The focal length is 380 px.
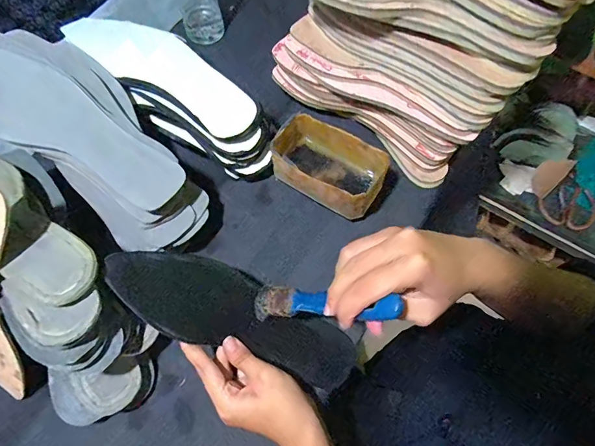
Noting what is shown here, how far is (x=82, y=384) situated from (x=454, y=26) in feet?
1.545

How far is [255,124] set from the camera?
42.7cm

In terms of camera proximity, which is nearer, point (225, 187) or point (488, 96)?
point (488, 96)

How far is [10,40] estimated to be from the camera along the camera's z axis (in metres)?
0.395

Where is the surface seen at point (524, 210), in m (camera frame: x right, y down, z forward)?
(0.448, -0.024, 0.732)

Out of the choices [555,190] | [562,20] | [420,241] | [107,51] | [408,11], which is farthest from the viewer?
[555,190]

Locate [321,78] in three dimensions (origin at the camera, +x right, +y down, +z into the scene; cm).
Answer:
(2.8, -16.8, 43.5)

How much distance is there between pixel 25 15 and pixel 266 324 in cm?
58.6

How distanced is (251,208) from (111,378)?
0.736ft

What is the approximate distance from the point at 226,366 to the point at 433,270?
0.210 meters

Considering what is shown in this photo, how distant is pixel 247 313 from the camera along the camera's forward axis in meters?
0.374

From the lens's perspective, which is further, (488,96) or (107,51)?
(107,51)

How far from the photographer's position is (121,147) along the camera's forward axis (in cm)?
37.7

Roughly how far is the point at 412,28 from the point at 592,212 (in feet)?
1.986

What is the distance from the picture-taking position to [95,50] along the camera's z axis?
47.2cm

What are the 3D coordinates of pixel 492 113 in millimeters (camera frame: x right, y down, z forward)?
(198, -111, 376)

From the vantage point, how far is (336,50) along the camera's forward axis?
0.415 m

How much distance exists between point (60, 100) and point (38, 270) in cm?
18.6

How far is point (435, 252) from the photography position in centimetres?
26.3

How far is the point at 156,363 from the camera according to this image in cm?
38.5

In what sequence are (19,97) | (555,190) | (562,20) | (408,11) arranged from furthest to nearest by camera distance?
(555,190), (19,97), (408,11), (562,20)

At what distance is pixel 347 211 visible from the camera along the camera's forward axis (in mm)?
414
